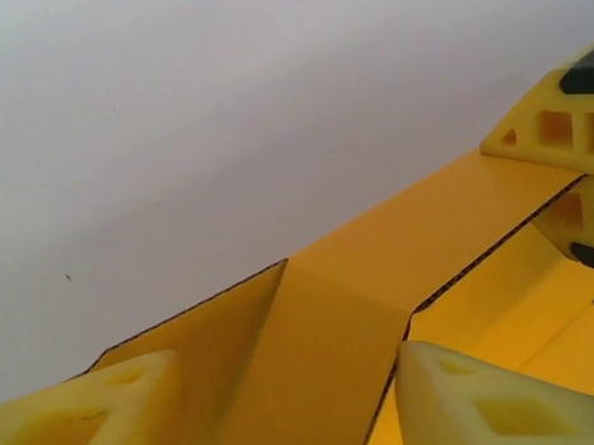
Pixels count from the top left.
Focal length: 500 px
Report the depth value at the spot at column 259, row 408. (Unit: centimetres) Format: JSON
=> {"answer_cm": 11.0}
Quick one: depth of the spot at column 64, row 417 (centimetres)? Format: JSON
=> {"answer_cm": 7.2}
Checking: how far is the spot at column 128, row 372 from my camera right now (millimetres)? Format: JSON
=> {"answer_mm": 82}
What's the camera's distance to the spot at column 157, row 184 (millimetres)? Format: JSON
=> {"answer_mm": 239}
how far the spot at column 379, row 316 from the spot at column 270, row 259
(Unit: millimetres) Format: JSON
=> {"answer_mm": 137}
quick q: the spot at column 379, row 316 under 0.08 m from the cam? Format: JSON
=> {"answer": false}
